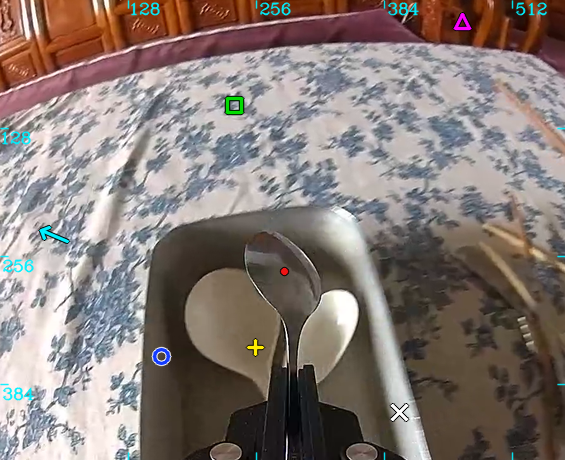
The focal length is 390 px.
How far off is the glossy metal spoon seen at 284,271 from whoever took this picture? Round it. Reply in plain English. The glossy metal spoon seen at 284,271 sits about 6 inches away.
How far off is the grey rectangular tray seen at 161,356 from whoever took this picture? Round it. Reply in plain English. I'd estimate 7 inches.
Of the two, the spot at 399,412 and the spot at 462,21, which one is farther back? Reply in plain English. The spot at 462,21 is further away.
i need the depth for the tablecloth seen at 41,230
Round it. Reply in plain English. Its depth is about 13 inches.
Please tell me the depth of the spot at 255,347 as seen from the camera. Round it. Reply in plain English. That's 8 inches.
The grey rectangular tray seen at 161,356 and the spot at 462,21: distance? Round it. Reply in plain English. Around 36 inches, point to point.
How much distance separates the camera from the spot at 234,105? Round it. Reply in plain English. Somewhere near 18 inches.
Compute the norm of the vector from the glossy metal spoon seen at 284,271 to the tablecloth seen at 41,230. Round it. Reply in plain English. About 11 inches, straight-line.
